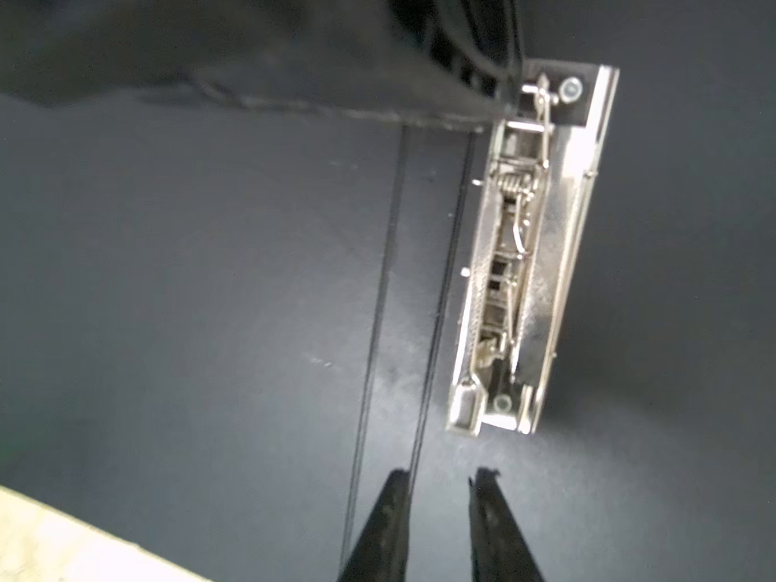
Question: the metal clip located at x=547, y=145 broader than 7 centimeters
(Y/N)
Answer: N.

